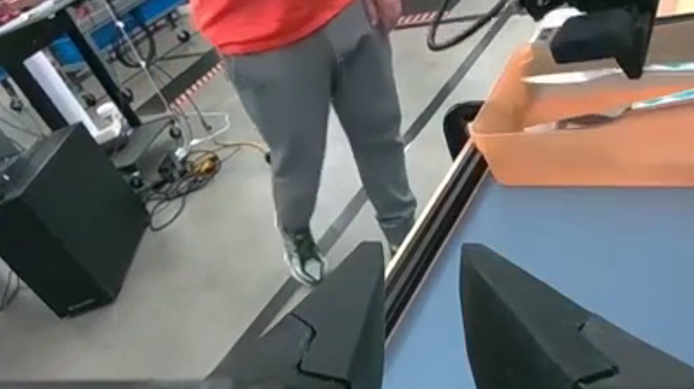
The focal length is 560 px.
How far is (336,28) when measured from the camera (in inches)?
48.16

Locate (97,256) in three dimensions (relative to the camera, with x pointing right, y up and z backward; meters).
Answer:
(-1.006, -0.249, -2.321)

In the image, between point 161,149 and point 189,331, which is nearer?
point 189,331

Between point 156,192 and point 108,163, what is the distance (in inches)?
16.09

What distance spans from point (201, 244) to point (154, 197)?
67.4 cm

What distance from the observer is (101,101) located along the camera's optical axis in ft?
12.09

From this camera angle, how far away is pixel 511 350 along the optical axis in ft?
0.24

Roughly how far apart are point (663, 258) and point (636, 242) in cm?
2.5

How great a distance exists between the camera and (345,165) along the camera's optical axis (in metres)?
2.47

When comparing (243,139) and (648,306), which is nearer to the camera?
(648,306)

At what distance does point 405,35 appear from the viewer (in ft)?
11.06

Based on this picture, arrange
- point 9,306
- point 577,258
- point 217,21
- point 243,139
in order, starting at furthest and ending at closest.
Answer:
point 243,139 > point 9,306 > point 217,21 > point 577,258

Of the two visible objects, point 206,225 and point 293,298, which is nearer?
point 293,298

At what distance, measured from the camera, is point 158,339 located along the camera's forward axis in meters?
2.03

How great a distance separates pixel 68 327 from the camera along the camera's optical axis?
7.545 ft

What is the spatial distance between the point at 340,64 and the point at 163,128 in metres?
2.30

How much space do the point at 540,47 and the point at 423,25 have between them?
291.2cm

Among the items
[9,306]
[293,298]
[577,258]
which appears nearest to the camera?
[577,258]

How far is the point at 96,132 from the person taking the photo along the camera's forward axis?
10.822 ft

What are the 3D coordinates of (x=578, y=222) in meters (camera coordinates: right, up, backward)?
(0.197, -0.023, -0.468)

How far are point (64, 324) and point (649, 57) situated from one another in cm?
238.5

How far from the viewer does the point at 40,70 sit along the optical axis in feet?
10.45

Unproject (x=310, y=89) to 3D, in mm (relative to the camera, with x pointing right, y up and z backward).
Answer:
(-81, 238, -1254)
